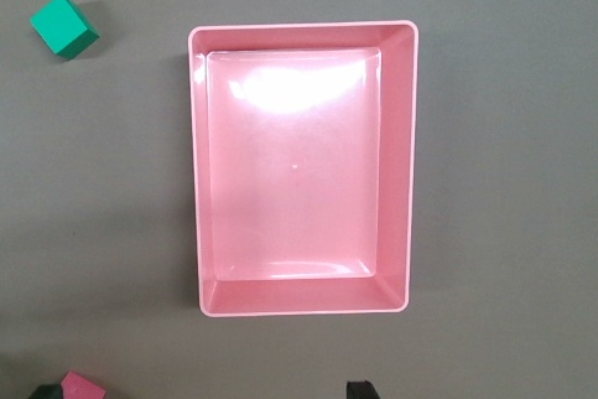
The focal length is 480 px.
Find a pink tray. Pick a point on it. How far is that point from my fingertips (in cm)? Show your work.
Where the fingertips would meet: at (206, 389), depth ≈ 16.4 cm
Pink tray: at (302, 108), depth ≈ 60.8 cm
Ahead = object depth - fingertip depth = 60.8 - 16.4 = 44.4 cm
Right of the fingertips ≈ 9.3 cm
Down from the fingertips ≈ -19.5 cm
Straight-line distance = √(ahead² + right² + down²) = √(44.4² + 9.3² + (-19.5)²) = 49.4 cm
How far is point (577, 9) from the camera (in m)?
0.58
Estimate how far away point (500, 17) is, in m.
0.58
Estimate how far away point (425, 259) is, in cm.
64.4
